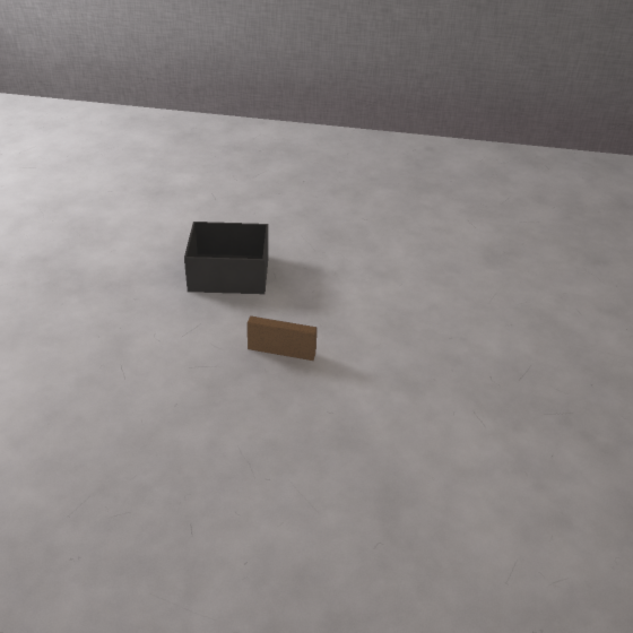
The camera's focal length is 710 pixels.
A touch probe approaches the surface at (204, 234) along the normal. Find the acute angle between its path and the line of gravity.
Approx. 90 degrees.
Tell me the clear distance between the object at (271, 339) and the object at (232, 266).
Approx. 7.7 centimeters.
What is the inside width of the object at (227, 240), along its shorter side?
Approx. 6.5 centimeters.
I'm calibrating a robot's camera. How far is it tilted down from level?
Approx. 40 degrees.
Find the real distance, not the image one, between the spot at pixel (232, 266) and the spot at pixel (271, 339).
Approx. 10.5 centimeters.
